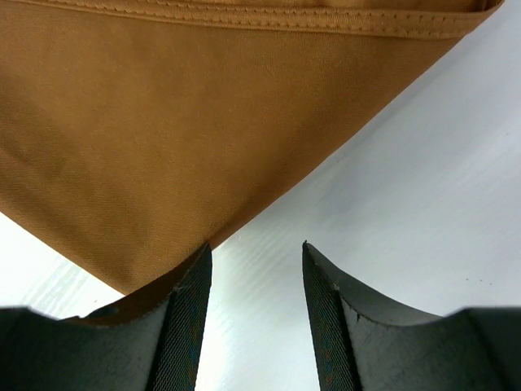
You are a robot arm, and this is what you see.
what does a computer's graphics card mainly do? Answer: it mainly renders images and video for the screen.
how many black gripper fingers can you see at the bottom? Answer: there are two black gripper fingers.
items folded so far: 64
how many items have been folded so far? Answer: 64 items have been folded so far.
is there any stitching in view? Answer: yes, there's a line of stitching near the top.
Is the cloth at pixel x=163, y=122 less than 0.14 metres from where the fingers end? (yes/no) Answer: yes
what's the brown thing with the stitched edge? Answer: a piece of brown fabric
